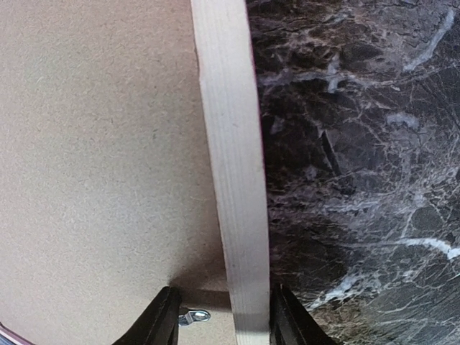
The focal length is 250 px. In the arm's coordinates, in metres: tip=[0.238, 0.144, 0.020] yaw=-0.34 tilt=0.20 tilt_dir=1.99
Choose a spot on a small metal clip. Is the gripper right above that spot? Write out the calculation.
Small metal clip: pixel (192, 316)
Spot straight below the gripper: (225, 292)
Offset right in the image ≈ -0.016 m
Offset up in the image ≈ -0.018 m
Image right, in the arm's axes = (cos(yaw), sin(yaw)) = (cos(-0.34), sin(-0.34)) = (0.943, -0.333)
Image up, in the arm's axes = (-sin(yaw), cos(yaw)) = (0.333, 0.943)
Move = offset right × image right + offset up × image up = -0.016 × (0.943, -0.333) + (-0.018) × (0.333, 0.943) = (-0.021, -0.012) m
Goal = tip + move = (0.238, 0.144) + (-0.021, -0.012) = (0.217, 0.132) m
Distance to move = √((-0.021)² + (-0.012)²) = 0.024 m
Lined up (within 0.02 m)? 0.024 ≥ 0.02, so no
